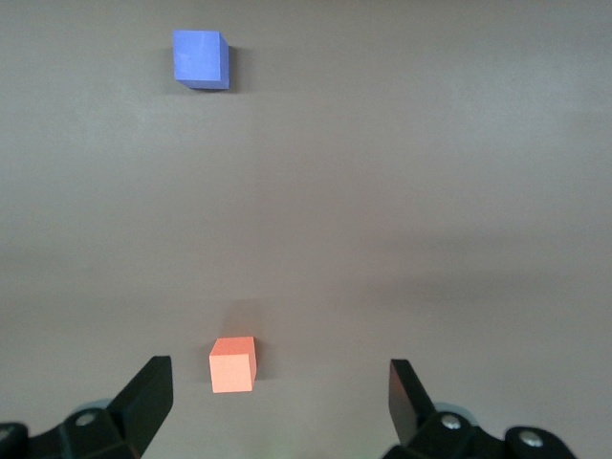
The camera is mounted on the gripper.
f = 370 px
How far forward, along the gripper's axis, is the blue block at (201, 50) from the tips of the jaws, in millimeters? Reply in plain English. The forward offset of the blue block at (201, 50) from the gripper's fingertips along the tool axis is 342 millimeters.
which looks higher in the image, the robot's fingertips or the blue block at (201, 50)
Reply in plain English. In the image, the blue block at (201, 50) appears higher than the robot's fingertips.
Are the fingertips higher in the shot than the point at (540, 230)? No.
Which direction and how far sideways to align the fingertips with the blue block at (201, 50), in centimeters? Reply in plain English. The arm's lateral step to align the jaws with the blue block at (201, 50) is 12.4 centimeters to the left.
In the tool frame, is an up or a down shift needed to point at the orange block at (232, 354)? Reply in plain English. For pointing at the orange block at (232, 354), the required vertical shift in the gripper's own frame is down.
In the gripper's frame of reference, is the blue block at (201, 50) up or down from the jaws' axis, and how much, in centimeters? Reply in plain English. The up/down move of the end effector in its own frame that lines it up with the blue block at (201, 50) is 25.5 centimeters up.
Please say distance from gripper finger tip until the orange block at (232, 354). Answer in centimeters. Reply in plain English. Distance from the claw tips to the orange block at (232, 354) is estimated at 43.1 centimeters.
